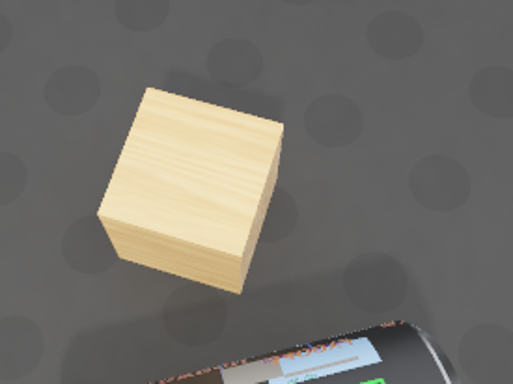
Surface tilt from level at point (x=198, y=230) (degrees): 0
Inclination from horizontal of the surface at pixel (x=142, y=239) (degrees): 90
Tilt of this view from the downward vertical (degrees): 22
